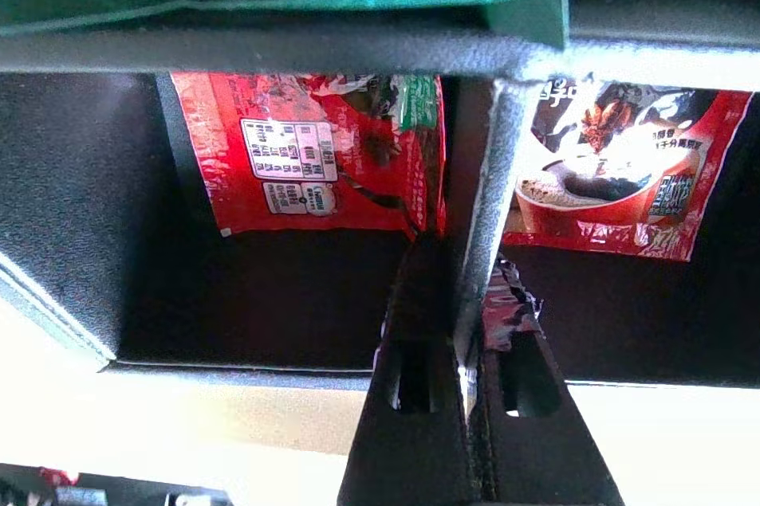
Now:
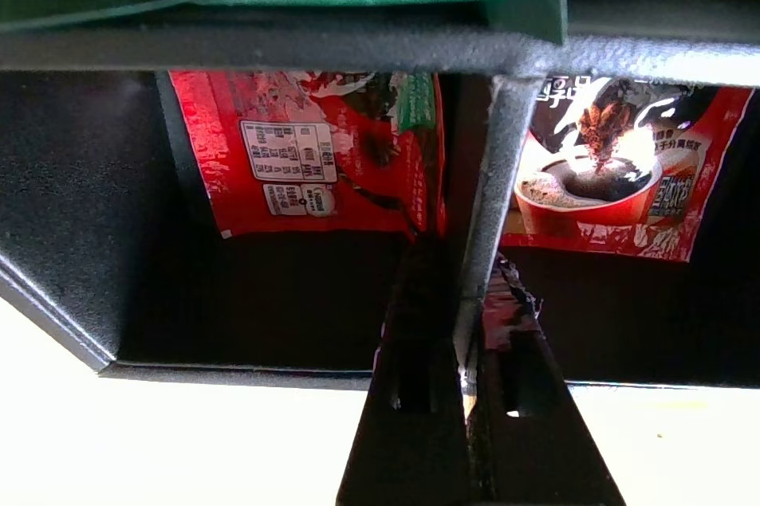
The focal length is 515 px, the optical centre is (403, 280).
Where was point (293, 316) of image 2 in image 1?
moved
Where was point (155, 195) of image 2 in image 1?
moved
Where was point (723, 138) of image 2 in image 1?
moved
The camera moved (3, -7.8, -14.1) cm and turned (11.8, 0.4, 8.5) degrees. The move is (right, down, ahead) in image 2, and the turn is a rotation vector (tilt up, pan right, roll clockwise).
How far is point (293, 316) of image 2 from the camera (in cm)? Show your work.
Match in image 1: it moved, so can't triangulate
Estimated depth ≈ 18.3 cm
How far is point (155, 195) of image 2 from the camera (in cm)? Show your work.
Match in image 1: it moved, so can't triangulate
Estimated depth ≈ 18.8 cm
